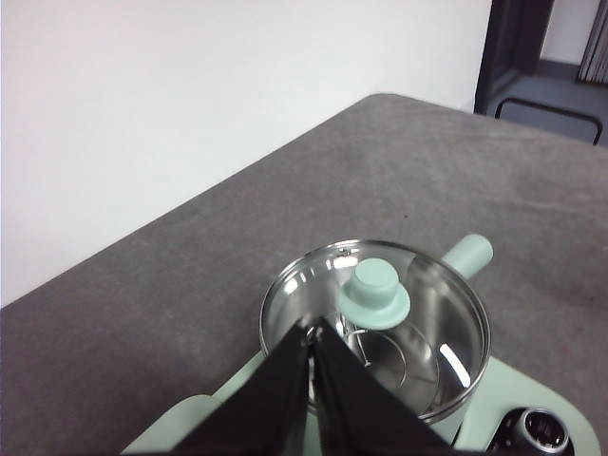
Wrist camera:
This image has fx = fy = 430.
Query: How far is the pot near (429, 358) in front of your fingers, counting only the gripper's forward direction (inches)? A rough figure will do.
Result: 7 inches
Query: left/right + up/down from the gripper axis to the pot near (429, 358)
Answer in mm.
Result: right: 89 millimeters, down: 137 millimeters
